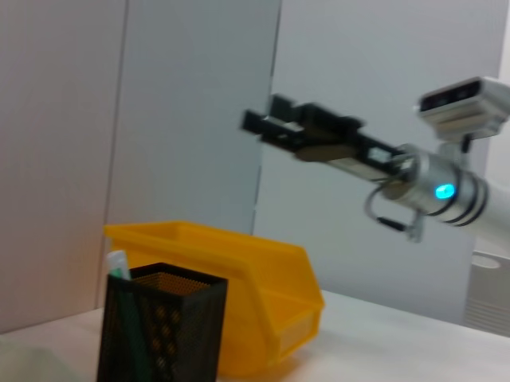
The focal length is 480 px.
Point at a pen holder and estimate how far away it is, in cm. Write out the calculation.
Pixel: (163, 314)
Endpoints: (104, 319), (221, 331)
Size in the image = √((221 − 104)² + (331 − 319)²) = 118 px
Real size ≈ 9.6 cm
Distance from the camera = focal length × real size ÷ size in the image = 480 × 9.6 ÷ 118 = 39.1 cm
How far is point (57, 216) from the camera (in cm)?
54.7
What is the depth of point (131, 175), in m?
0.64
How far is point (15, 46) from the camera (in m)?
0.48
